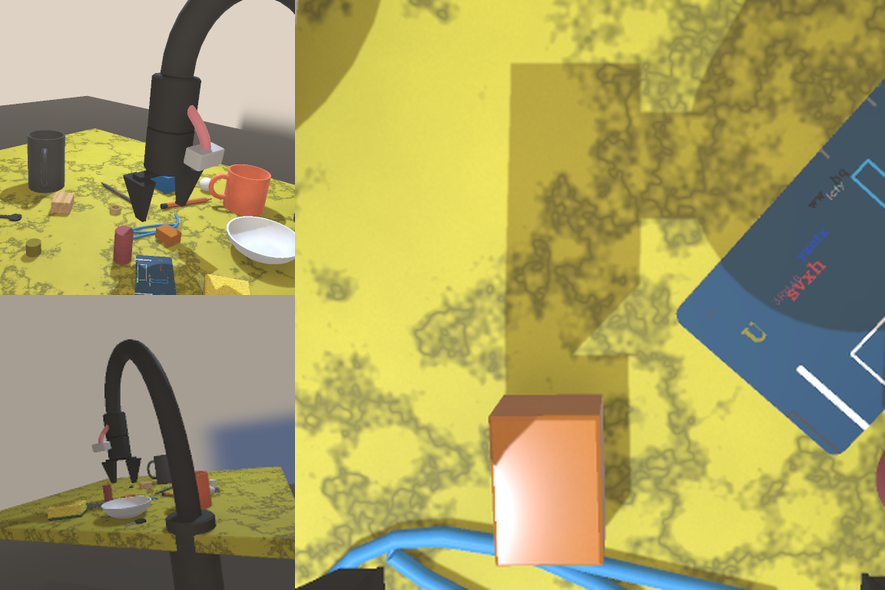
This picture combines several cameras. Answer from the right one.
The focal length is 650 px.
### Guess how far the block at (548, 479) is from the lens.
about 14.4 cm

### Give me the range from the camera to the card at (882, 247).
about 15.1 cm

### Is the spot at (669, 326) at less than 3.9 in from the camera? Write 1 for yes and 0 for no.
0

